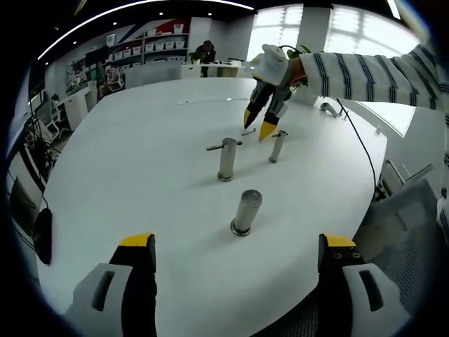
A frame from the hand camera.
Q1. Find the distance between the metal pin @ 250,203 and the camera. No need to be exact. Tell me briefly.
A1. It's roughly 0.13 metres from the lens.

Q2. will need to grip the metal pin @ 250,203, how wide is it
No need to be exact. Tell me briefly.
A2. Somewhere near 0.02 metres.

